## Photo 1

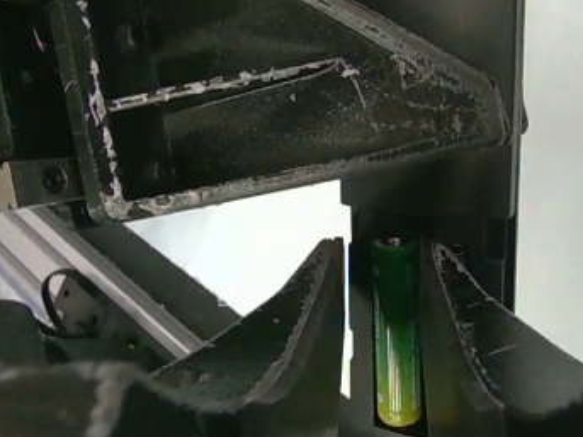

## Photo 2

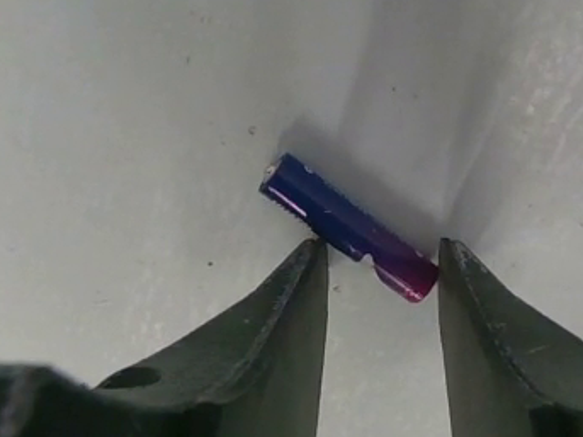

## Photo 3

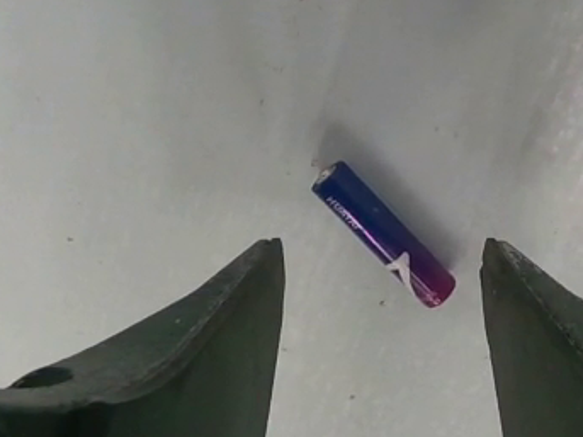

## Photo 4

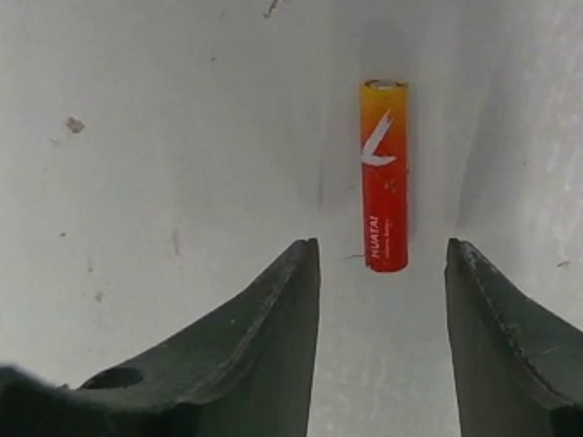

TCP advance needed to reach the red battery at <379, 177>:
1.0 cm
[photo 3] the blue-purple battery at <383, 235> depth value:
15.9 cm
